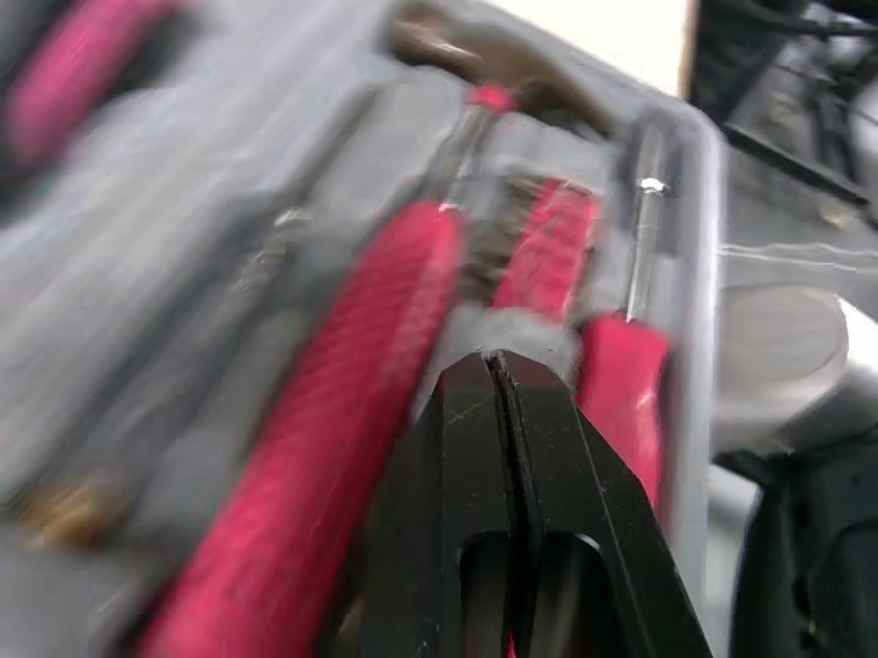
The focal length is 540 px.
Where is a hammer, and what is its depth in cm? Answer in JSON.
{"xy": [480, 54], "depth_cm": 16.5}
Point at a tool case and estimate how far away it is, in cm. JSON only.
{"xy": [107, 240], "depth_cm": 10.2}
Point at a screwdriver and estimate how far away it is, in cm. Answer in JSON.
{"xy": [623, 350], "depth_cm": 12.4}
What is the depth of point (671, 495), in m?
0.109
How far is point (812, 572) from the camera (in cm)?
22.3
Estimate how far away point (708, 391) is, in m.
0.128
